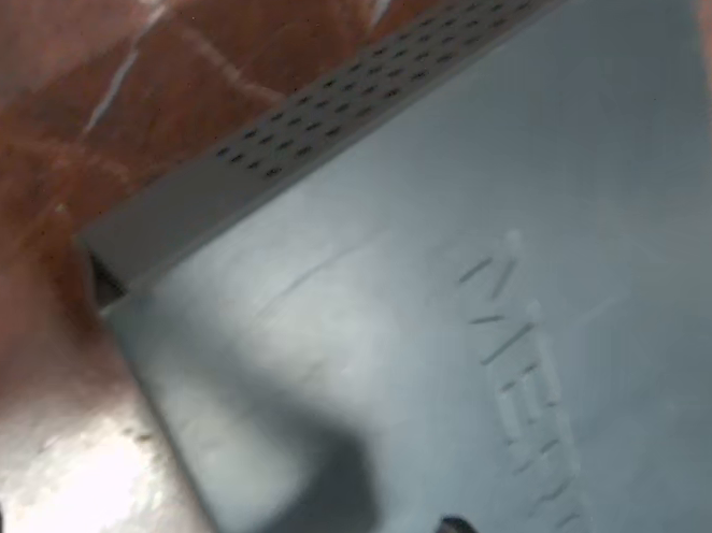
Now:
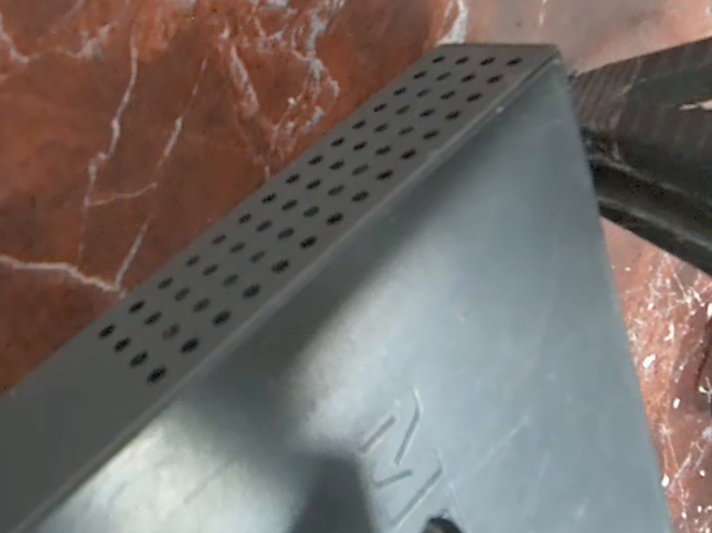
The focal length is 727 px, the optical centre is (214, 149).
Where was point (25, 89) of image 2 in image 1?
out of view
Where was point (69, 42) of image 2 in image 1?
out of view
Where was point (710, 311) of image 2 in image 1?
out of view
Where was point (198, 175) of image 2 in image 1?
out of view
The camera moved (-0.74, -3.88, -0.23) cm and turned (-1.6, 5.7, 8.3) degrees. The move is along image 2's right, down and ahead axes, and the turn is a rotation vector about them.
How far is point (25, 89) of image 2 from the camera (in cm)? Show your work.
Match in image 1: out of view, so can't triangulate
Depth ≈ 9.3 cm
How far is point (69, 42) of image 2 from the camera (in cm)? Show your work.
Match in image 1: out of view, so can't triangulate
Depth ≈ 9.5 cm
